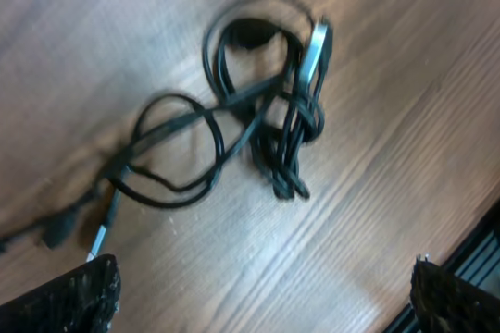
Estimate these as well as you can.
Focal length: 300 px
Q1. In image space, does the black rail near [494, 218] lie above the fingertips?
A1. Yes.

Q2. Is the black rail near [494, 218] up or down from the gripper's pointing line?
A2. Move the gripper down.

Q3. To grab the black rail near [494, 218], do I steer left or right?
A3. Hmm, right.

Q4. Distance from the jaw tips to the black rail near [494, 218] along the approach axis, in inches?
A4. Looks like 9.5 inches.

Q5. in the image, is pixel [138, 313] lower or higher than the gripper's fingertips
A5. In the image, pixel [138, 313] appears lower than the gripper's fingertips.

